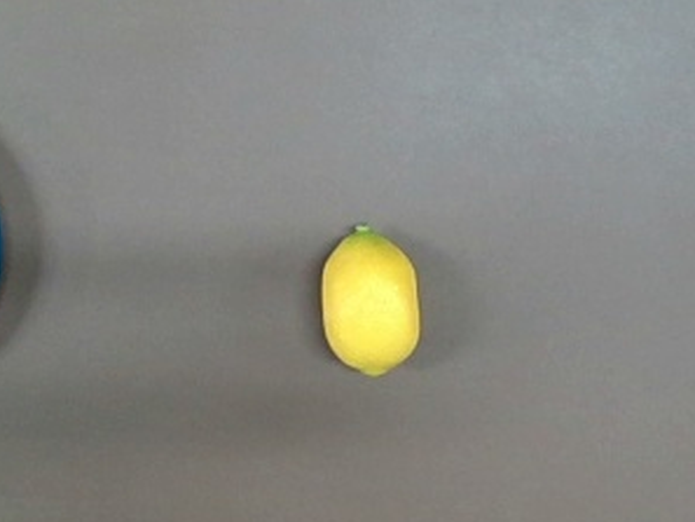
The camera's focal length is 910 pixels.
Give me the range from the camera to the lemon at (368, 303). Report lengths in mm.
Close to 539 mm.
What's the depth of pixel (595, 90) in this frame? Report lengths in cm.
The depth is 56.4 cm.
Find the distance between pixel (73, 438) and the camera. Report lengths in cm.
Approximately 62.4 cm.
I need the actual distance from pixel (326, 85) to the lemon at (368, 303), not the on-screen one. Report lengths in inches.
Straight line: 5.6 in.
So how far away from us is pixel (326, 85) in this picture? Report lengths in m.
Depth: 0.578 m.
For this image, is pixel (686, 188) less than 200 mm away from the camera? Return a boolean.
false
